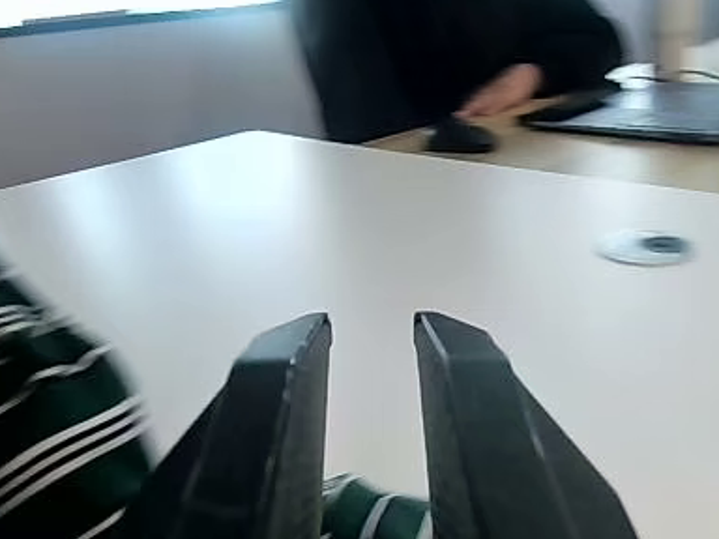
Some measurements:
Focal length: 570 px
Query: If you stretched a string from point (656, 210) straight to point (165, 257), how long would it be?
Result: About 39.1 centimeters.
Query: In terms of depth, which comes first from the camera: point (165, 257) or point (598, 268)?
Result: Point (598, 268).
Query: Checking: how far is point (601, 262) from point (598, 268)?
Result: About 0.8 centimeters.
